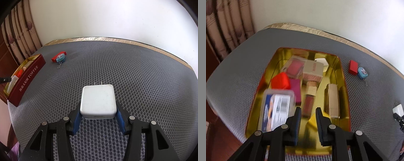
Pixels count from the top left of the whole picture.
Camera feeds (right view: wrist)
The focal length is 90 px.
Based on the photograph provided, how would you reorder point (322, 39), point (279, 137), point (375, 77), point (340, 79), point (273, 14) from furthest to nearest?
point (273, 14) → point (322, 39) → point (375, 77) → point (340, 79) → point (279, 137)

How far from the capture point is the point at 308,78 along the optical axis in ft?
0.72

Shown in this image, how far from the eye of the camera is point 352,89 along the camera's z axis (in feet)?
0.81

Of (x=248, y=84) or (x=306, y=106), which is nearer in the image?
(x=306, y=106)

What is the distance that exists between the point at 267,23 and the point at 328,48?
55.4 cm

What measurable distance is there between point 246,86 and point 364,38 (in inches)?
25.09

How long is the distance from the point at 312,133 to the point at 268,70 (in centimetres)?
18.0

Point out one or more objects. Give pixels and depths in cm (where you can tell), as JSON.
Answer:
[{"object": "red block", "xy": [353, 67], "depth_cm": 28.5}, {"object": "clear labelled box", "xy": [276, 109]}, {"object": "gold case", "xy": [331, 100], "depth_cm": 18.7}, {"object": "gold-lined tin", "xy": [339, 64], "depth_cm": 23.8}, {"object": "lip gloss tube", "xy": [309, 103], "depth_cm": 18.5}, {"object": "blue keychain charm", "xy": [362, 72], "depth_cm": 26.6}]

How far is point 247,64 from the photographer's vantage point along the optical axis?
11.02 inches

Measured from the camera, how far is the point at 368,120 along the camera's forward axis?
18.7cm

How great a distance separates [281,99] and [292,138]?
0.10 m

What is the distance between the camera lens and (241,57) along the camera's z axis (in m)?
0.31

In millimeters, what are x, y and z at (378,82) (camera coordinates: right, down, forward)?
(307, 3, 275)

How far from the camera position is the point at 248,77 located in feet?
0.81

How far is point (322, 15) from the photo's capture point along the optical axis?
16.14 inches

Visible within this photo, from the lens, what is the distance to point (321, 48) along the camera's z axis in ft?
1.17

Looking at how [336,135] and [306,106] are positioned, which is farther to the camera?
[306,106]

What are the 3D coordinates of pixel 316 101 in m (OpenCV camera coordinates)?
(0.029, 0.052, 0.214)
